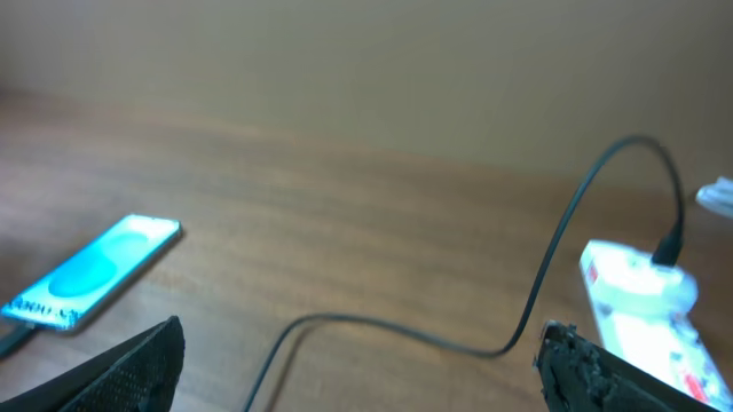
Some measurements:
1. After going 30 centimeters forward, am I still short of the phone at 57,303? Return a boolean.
False
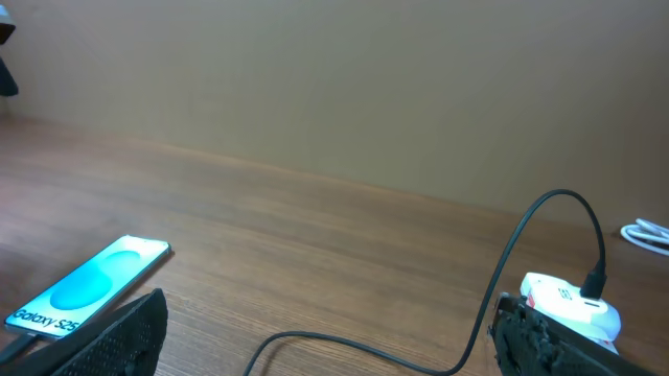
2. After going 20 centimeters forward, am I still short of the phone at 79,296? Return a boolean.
False
